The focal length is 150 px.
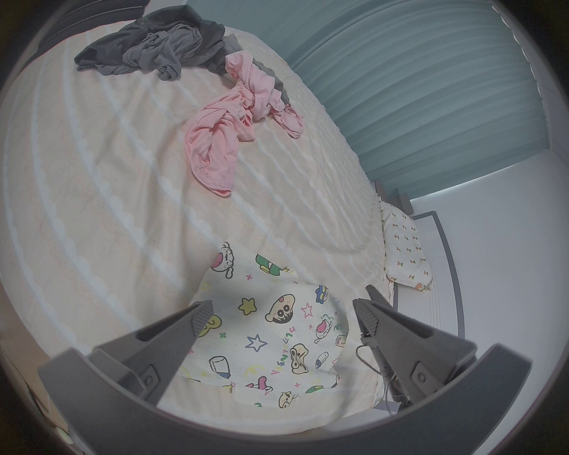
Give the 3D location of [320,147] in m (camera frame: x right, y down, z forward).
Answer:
(0.146, -0.318, 0.561)

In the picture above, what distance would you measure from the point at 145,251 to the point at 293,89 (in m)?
0.882

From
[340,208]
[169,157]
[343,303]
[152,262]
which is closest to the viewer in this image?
[152,262]

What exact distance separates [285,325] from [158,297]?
16.7cm

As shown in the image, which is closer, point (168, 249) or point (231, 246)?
point (168, 249)

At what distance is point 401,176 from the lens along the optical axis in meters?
1.297

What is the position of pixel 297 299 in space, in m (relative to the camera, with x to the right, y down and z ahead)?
(0.021, 0.109, 0.218)

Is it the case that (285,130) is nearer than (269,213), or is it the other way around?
(269,213)

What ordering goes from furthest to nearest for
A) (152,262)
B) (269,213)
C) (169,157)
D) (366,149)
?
(366,149) > (269,213) > (169,157) > (152,262)

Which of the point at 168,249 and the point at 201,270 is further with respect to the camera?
the point at 201,270

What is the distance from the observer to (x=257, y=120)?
0.341 meters

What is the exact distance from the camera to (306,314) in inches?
8.78

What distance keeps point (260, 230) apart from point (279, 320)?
0.148 m

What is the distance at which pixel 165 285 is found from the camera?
147mm

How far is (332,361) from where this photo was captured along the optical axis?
0.227m

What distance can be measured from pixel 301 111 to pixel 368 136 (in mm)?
917

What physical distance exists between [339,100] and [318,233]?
1.270 meters

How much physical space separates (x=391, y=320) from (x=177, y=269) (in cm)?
21.0

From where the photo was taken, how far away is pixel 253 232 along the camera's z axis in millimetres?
255

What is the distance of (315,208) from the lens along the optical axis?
1.326 feet

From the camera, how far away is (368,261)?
0.603 meters

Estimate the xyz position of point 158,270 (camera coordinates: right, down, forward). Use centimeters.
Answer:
(-14.7, 5.1, 14.6)

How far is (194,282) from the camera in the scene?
0.568 feet
